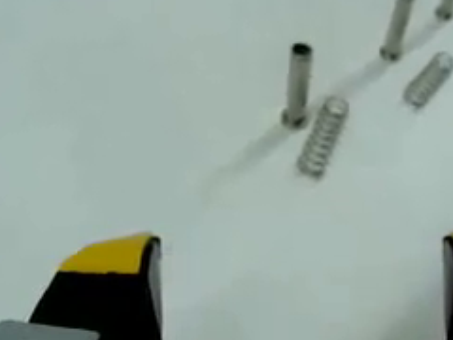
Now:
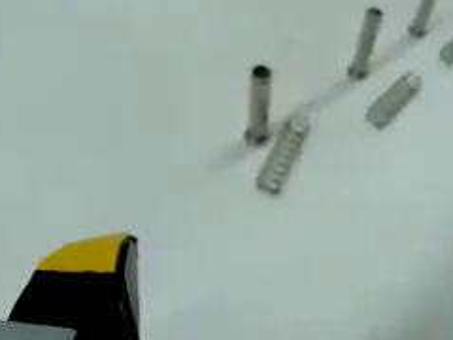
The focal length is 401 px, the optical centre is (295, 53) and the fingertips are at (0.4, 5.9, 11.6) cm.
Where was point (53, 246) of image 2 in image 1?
[76, 246]
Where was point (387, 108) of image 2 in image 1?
[423, 89]
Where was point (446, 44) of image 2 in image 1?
out of view
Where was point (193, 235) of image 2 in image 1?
[229, 223]
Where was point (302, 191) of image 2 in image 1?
[342, 175]
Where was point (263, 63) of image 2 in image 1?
[301, 41]
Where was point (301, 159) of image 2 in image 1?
[341, 141]
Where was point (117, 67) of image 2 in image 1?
[142, 57]
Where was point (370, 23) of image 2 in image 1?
[403, 3]
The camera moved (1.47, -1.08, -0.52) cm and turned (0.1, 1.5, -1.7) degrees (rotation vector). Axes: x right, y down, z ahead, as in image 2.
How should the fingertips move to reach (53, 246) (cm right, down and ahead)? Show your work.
Same point in image 1: (76, 246)
Lens distortion: too large to triangulate
Depth ~ 17.4 cm
Right of the camera ~ -13.4 cm
Down from the camera ~ 10.7 cm
Offset = (right, down, depth) - fingertips = (-13.4, 10.7, 17.4) - (0.4, 5.9, 11.6) = (-13.8, 4.8, 5.8) cm
Would the fingertips close on that exact spot? no
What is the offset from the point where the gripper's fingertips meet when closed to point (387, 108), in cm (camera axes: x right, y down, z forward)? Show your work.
Same point in image 1: (423, 89)
Lens distortion: too large to triangulate
Depth ~ 26.8 cm
Right of the camera ~ 6.3 cm
Down from the camera ~ 3.8 cm
Offset = (right, down, depth) - fingertips = (6.3, 3.8, 26.8) - (0.4, 5.9, 11.6) = (5.9, -2.1, 15.2) cm
Would the fingertips close on that exact spot? no
